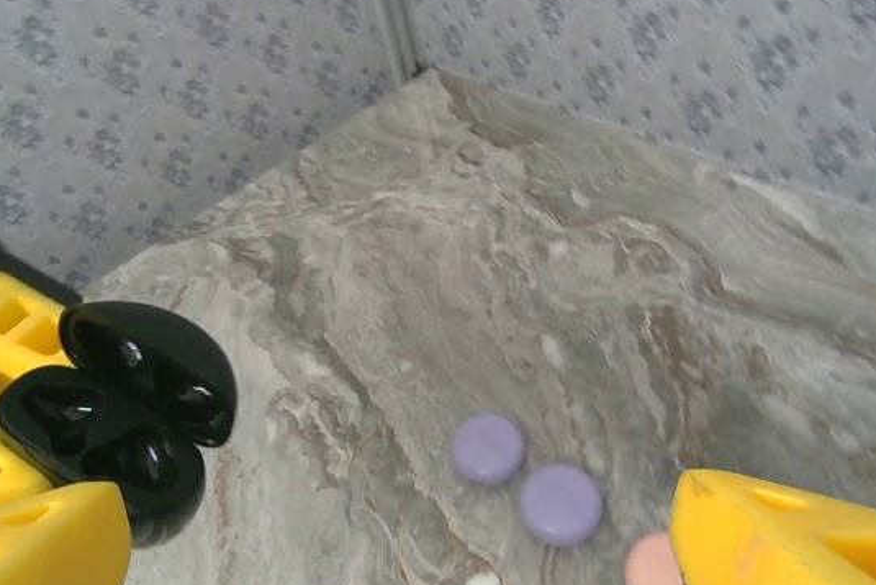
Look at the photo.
How long is it, the lid near [144, 349] (centimeters)?

4.4

I need the width of the lilac disc near [490, 439]. Give it in centimeters.

4.7

How much is the width of the lid near [144, 349] (centimeters)?

2.1

The lid near [144, 349] — depth (centimeters)?

13.9

Please give distance of the lilac disc near [490, 439] from the lid near [144, 349]. Give it in centimeters.

32.3

